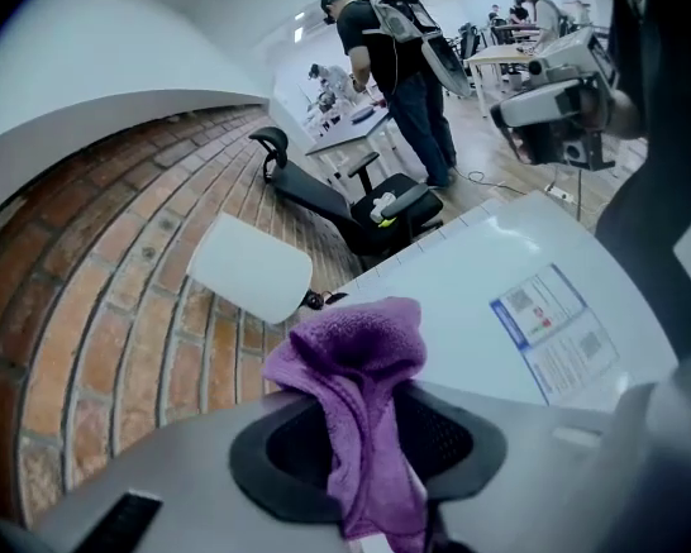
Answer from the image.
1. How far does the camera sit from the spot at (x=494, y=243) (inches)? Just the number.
5.6
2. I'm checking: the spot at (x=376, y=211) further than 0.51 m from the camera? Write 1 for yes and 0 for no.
1
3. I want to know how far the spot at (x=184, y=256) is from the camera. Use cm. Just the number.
31.7
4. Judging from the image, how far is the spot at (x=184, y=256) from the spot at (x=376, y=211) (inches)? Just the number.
37.6
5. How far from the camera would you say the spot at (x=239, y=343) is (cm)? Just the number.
32.9
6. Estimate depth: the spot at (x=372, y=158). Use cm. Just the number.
110.2
